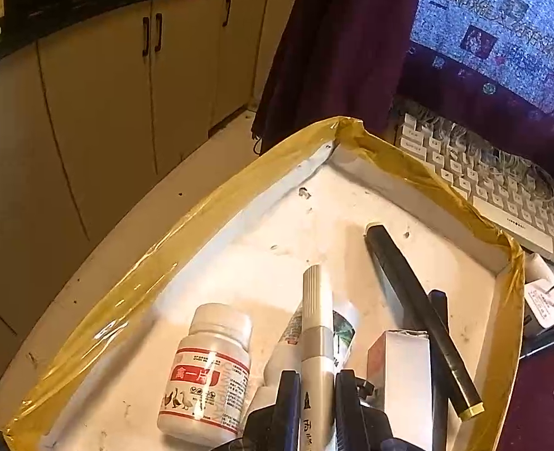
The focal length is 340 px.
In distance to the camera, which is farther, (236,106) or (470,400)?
(236,106)

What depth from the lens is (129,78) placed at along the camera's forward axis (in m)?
0.89

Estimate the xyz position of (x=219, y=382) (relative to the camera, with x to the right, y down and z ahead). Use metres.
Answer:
(-0.024, 0.061, 0.124)

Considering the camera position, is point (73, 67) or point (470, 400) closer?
point (470, 400)

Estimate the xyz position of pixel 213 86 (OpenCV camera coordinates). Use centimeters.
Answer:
(-27.3, -59.4, 135.8)

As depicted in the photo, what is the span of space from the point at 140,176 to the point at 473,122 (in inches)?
44.01

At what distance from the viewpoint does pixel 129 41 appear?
0.81 m

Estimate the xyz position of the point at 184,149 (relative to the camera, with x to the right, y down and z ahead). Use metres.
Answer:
(-0.387, -0.328, 1.387)

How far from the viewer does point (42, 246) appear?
2.667ft

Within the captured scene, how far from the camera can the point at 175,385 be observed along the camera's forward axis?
12.2 centimetres

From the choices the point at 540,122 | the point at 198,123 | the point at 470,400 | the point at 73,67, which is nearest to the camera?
the point at 470,400

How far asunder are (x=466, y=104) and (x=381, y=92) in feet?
0.31

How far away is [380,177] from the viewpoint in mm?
266

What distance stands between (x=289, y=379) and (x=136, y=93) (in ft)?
3.51

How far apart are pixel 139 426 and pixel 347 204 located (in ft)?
0.68

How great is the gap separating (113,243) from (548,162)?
1.20 m

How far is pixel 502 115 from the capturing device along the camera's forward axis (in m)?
0.27

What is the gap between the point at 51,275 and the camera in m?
0.88

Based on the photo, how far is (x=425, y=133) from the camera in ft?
1.01

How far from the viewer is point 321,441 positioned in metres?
0.09

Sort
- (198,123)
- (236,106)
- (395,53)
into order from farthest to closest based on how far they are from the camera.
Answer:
1. (236,106)
2. (198,123)
3. (395,53)

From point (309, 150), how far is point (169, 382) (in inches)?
7.05

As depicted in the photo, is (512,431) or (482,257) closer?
(512,431)
